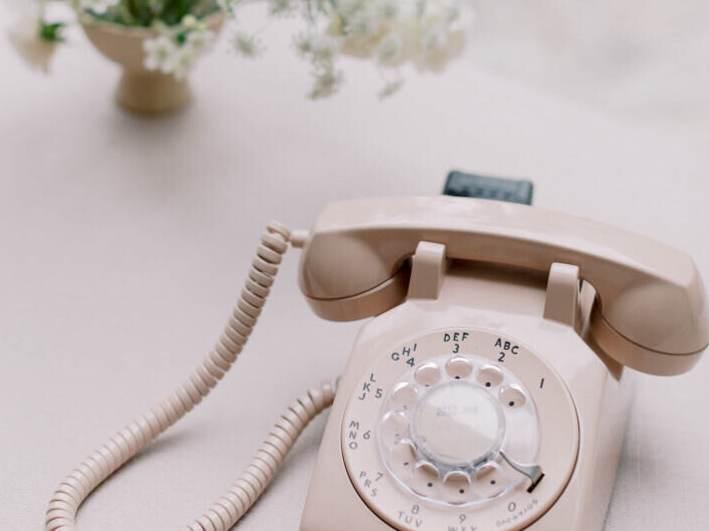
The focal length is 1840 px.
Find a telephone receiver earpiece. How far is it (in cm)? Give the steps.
Location: (525, 239)
Endpoints: (295, 242), (708, 304)
Size in the image = √((708 - 295)² + (304 - 242)²) = 418 px
True size ≈ 22.4 cm
Distance from the camera = focal length · true size / size in the image = 1840 · 22.4 / 418 = 98.6 cm
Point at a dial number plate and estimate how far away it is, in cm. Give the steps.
Location: (459, 435)
Endpoints: (342, 439), (576, 432)
Size in the image = √((576 - 342)² + (439 - 432)²) = 234 px
True size ≈ 11.8 cm
Distance from the camera = focal length · true size / size in the image = 1840 · 11.8 / 234 = 92.8 cm
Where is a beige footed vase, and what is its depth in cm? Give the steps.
Location: (135, 72)
Endpoints: (95, 21), (172, 111)
Size in the image = √((172 - 95)² + (111 - 21)²) = 118 px
True size ≈ 8.2 cm
Distance from the camera = focal length · true size / size in the image = 1840 · 8.2 / 118 = 127.9 cm
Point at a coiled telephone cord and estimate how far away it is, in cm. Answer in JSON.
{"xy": [167, 418], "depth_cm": 101.6}
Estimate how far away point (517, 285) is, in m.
0.999
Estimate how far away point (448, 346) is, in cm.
96.3
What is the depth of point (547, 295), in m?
0.974
